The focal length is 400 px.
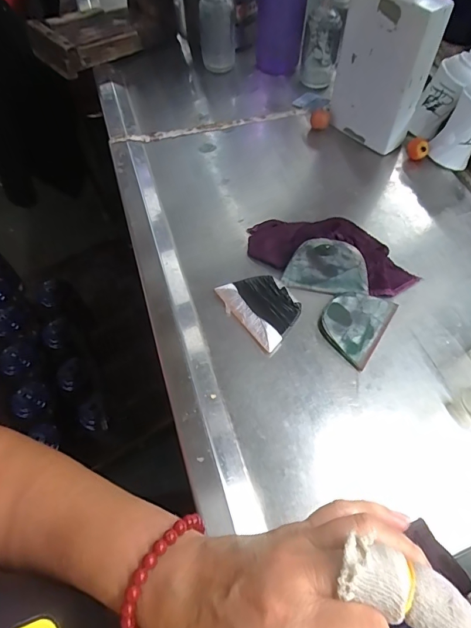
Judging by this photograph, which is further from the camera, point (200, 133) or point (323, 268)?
point (200, 133)

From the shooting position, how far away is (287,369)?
0.365 meters

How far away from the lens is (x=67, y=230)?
4.461 feet

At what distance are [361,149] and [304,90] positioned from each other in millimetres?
160

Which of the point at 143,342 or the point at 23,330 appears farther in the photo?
the point at 143,342

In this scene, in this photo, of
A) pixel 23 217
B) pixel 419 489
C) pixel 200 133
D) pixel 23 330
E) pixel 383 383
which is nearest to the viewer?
pixel 419 489

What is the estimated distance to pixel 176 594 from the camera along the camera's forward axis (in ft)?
0.661

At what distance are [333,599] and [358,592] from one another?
0.011 metres

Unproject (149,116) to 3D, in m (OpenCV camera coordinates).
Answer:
(-0.133, -0.308, 0.624)

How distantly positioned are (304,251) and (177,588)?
11.98 inches

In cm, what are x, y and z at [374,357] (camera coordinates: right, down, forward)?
(12.9, 4.0, 36.8)

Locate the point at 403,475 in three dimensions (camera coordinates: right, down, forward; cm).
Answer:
(13.5, 13.0, 32.3)

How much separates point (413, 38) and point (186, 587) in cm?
52.3

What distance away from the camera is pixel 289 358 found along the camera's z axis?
1.216 feet

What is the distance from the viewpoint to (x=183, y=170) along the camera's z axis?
21.10 inches

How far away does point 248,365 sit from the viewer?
372 millimetres

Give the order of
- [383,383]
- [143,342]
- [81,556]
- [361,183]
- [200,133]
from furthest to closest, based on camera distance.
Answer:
[143,342] > [200,133] > [361,183] > [383,383] > [81,556]

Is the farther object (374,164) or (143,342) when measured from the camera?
(143,342)

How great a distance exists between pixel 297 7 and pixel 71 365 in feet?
2.484

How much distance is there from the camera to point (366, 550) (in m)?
0.178

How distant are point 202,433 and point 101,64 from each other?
645 millimetres

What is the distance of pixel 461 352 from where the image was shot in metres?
0.376

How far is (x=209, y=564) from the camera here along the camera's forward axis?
211mm
